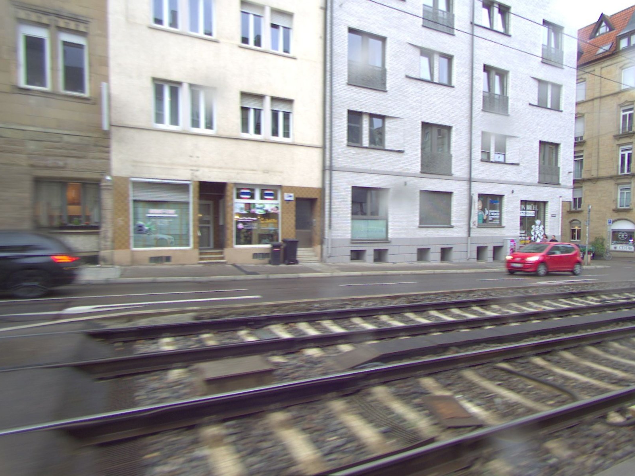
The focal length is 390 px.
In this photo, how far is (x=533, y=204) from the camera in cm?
2445

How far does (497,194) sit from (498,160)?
1.90 metres

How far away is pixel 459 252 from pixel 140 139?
16.5 metres

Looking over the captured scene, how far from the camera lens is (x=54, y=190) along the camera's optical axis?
13.7 meters

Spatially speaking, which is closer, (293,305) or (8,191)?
(293,305)

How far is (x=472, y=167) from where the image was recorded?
21714 mm

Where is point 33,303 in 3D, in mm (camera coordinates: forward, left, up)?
(7717, 5536, -1232)

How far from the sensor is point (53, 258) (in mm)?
8848

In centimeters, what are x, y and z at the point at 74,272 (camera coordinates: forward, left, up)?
(898, 551, -76)

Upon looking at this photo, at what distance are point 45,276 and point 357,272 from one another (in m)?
10.1

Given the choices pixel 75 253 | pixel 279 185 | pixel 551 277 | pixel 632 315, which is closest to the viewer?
pixel 632 315

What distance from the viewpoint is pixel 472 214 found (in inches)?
843

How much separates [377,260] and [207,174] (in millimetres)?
8634

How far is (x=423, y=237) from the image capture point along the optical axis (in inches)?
795

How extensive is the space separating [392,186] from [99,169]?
12544mm

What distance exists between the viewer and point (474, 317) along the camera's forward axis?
711 centimetres

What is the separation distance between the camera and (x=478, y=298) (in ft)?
30.5

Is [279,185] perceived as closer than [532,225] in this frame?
Yes

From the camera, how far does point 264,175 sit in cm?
1645

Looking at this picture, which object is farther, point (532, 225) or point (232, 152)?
point (532, 225)

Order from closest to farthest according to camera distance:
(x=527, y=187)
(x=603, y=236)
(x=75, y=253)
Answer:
(x=75, y=253), (x=527, y=187), (x=603, y=236)

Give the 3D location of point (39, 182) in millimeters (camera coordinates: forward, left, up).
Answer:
(13198, 9227, 1770)

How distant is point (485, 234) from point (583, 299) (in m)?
12.4
